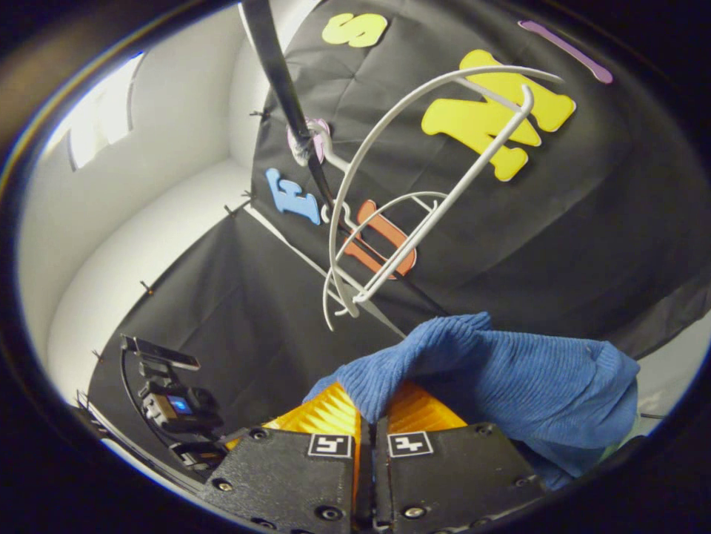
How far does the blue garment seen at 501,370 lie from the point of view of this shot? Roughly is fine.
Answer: Approximately 11 centimeters.
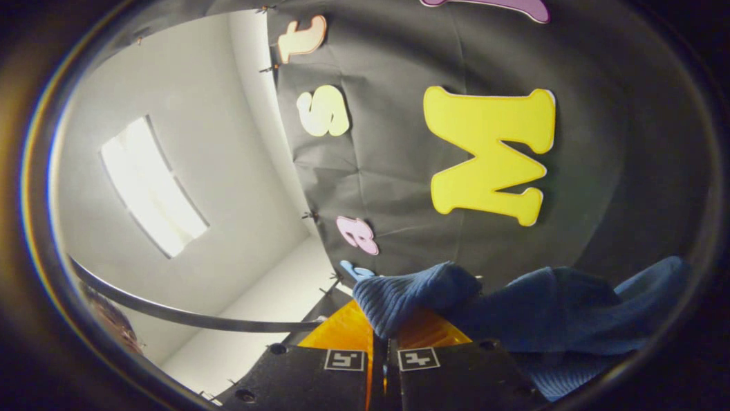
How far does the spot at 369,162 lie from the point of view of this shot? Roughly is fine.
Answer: Approximately 68 centimeters.
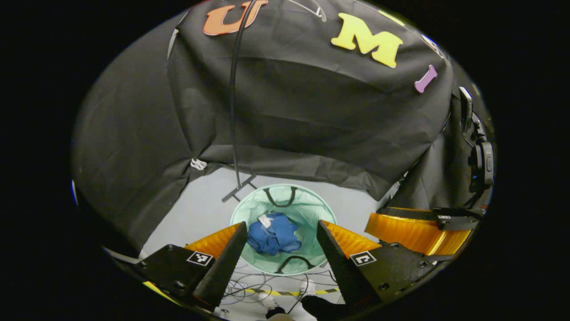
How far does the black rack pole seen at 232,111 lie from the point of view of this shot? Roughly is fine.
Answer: Approximately 46 centimeters.
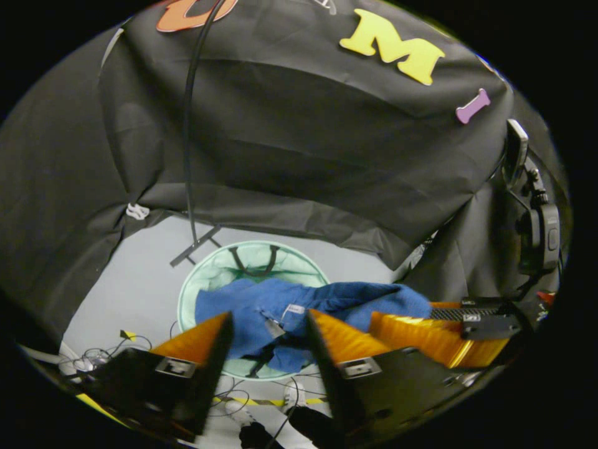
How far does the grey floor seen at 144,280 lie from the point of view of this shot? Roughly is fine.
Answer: Approximately 64 centimeters.
